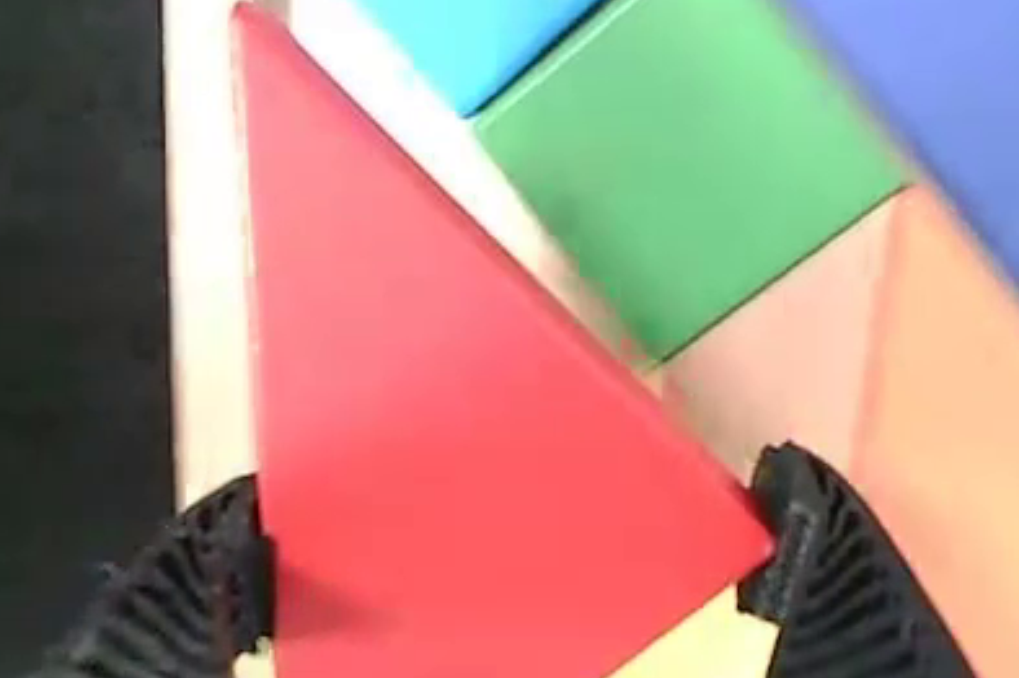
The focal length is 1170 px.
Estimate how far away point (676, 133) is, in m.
0.14
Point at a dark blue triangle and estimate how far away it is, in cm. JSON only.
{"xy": [1002, 73], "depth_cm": 13.2}
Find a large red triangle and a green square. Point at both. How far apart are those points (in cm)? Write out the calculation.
Large red triangle: pixel (433, 516), depth ≈ 12.3 cm
Green square: pixel (697, 138), depth ≈ 13.5 cm
Offset across the image ≈ 5.1 cm
Depth offset = 13.5 - 12.3 = 1.2 cm
Total distance = √(offset across the image² + depth offset²) = √(5.1² + 1.2²) = 5.2 cm
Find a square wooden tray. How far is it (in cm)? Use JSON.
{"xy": [203, 47], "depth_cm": 14.5}
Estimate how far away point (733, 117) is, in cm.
13.3
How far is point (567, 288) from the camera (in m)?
0.15
